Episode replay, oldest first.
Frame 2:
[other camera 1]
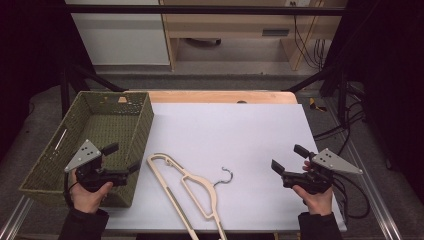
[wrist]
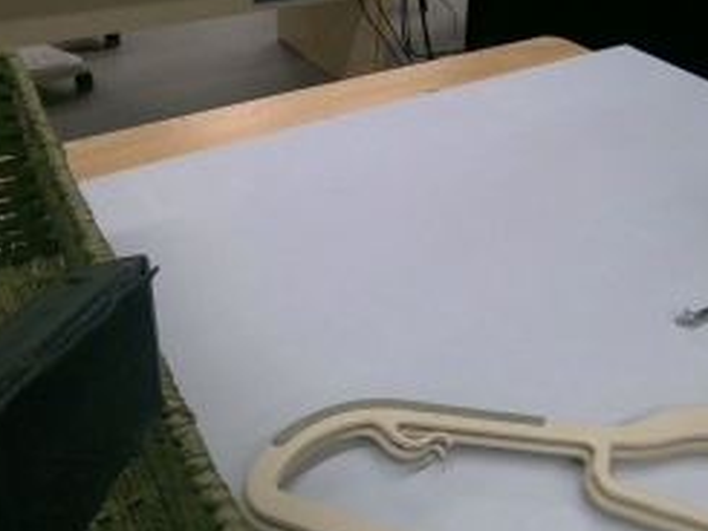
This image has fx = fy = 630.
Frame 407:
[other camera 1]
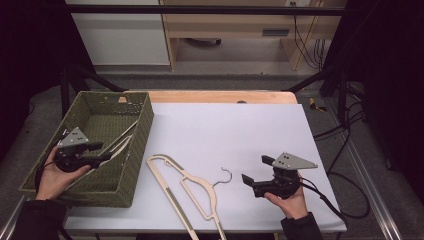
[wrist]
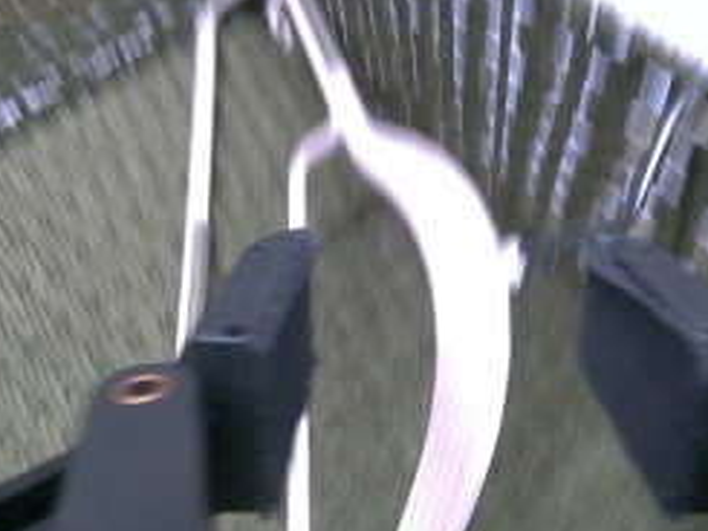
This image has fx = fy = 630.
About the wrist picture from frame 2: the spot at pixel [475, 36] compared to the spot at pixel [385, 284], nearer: the spot at pixel [385, 284]
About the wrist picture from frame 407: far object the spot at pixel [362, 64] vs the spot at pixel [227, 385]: the spot at pixel [362, 64]
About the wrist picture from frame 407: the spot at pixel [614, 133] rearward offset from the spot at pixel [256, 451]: 8 centimeters
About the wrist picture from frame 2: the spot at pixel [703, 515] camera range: 26 centimeters
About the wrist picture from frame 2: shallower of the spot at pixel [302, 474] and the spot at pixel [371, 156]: the spot at pixel [302, 474]
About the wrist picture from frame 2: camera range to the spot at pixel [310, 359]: 32 centimeters
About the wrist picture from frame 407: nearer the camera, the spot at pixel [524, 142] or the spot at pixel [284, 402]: the spot at pixel [284, 402]
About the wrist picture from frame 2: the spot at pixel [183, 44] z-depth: 212 centimeters
